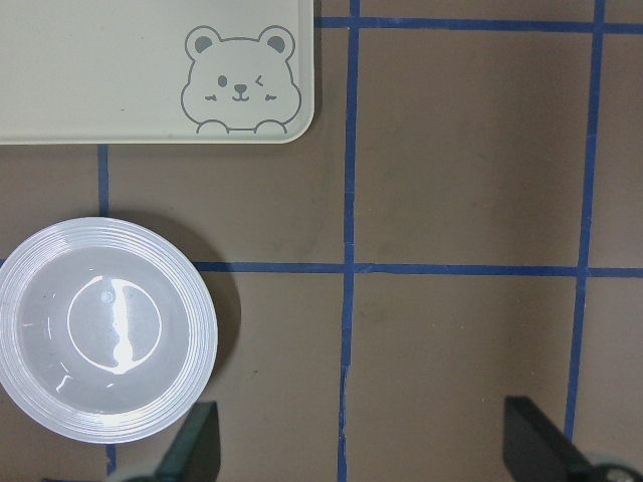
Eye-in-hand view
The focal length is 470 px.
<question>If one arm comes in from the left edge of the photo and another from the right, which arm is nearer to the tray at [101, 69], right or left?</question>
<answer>Left.</answer>
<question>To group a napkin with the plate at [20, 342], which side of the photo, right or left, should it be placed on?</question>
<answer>Left.</answer>
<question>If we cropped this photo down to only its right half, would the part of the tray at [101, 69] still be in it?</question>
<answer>No.</answer>
